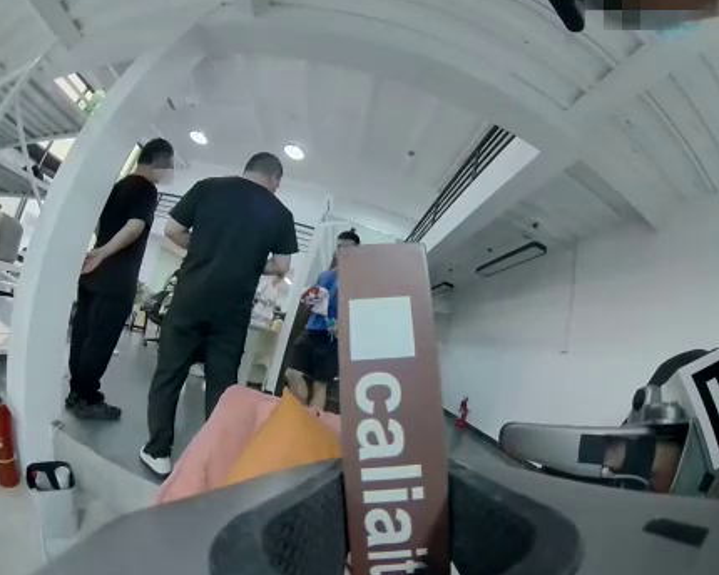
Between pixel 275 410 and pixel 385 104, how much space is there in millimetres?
5689

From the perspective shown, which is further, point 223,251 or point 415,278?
point 223,251

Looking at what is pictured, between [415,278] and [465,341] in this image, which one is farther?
[465,341]

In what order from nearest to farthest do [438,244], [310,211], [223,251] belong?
[223,251] → [438,244] → [310,211]

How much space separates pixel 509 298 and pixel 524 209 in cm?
151.1

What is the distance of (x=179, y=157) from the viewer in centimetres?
628.5

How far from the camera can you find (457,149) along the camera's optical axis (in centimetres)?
520.9

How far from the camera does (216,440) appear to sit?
2.137 ft

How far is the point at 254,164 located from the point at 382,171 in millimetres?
6039

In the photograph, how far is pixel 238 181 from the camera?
3.700 feet

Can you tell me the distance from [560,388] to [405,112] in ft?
17.916

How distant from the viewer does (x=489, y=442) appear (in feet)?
8.728

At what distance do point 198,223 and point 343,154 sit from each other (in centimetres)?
602.3

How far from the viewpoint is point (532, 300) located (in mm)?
2812

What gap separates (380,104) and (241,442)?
19.062ft

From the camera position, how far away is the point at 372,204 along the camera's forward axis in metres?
7.629

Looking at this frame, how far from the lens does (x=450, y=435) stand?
2.850 m

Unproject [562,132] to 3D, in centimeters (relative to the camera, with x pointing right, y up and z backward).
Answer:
(114.1, 97.9, -114.3)

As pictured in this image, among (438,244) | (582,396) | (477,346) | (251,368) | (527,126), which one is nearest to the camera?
(527,126)

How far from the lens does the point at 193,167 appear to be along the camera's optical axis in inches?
256.09

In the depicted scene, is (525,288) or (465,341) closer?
(525,288)

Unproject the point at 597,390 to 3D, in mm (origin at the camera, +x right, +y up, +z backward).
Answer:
(2110, -826, -1534)

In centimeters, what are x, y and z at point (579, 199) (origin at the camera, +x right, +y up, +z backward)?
(191.5, 88.6, -177.9)
